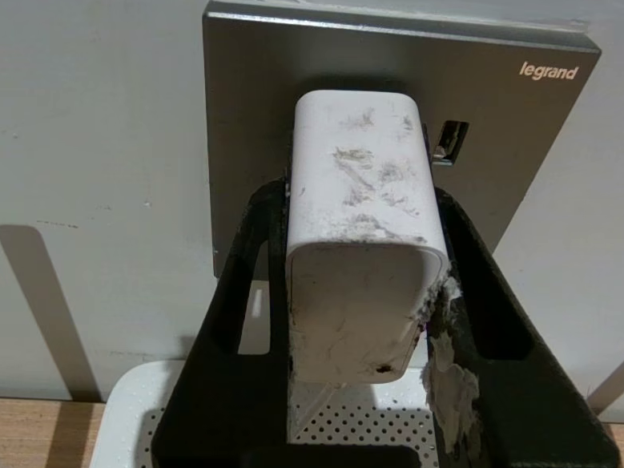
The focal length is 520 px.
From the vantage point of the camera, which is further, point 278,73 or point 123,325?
point 123,325

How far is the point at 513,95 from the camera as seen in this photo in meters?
0.121

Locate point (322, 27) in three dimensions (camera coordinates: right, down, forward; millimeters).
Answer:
(2, -43, 109)

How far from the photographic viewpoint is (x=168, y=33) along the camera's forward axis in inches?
4.73

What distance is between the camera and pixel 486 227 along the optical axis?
0.156 meters

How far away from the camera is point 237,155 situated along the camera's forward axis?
13.3cm

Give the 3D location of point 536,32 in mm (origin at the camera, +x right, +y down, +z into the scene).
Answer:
(51, -46, 117)

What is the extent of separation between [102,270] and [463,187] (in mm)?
124

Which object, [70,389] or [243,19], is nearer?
[243,19]

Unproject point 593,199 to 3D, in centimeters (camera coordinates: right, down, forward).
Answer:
(8.6, -1.0, 16.0)

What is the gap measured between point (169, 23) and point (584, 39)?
95mm

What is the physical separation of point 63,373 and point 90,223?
0.338ft

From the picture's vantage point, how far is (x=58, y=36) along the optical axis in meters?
0.120

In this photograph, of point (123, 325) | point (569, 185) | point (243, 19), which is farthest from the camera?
point (123, 325)

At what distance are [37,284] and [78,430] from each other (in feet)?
0.283

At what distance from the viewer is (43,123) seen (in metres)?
0.138

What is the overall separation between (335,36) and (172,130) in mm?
54

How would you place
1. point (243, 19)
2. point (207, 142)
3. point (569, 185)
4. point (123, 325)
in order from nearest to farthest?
point (243, 19)
point (207, 142)
point (569, 185)
point (123, 325)

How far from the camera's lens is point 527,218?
165 mm

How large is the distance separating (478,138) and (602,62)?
0.035 metres

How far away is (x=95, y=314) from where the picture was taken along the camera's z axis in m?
0.202

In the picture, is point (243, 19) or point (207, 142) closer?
point (243, 19)

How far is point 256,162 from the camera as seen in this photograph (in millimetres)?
135
